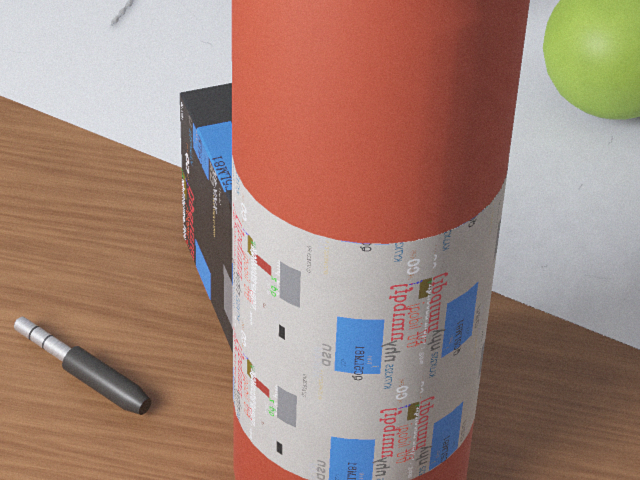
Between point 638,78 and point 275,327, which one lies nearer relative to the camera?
point 275,327

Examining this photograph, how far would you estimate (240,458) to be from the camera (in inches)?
25.64

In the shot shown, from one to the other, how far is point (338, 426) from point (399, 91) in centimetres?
14.3

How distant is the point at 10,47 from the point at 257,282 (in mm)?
329

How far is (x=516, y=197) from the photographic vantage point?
0.79m

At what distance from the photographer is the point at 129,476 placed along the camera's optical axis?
26.39 inches

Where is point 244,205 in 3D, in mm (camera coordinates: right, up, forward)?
(-24, 11, 562)

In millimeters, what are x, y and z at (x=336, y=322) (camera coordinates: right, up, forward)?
(5, -26, 564)

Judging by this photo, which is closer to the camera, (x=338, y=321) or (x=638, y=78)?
(x=338, y=321)

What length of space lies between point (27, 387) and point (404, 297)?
20.5cm

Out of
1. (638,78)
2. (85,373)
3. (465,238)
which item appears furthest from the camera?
(638,78)

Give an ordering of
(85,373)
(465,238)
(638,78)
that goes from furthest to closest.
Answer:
(638,78) → (85,373) → (465,238)

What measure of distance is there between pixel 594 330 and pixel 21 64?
30.3 cm

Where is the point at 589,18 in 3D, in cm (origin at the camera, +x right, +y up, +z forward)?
(11.9, 9.8, 79.4)

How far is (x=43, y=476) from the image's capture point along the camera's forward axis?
669 millimetres

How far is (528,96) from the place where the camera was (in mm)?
843

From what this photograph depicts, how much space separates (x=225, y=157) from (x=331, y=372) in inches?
5.21

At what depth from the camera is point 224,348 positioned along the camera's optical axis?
719 millimetres

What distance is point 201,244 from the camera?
732 mm

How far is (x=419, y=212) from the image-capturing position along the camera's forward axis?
1.752 ft

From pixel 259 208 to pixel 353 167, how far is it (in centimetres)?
4.5

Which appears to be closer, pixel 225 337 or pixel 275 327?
pixel 275 327

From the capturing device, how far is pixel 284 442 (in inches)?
24.18
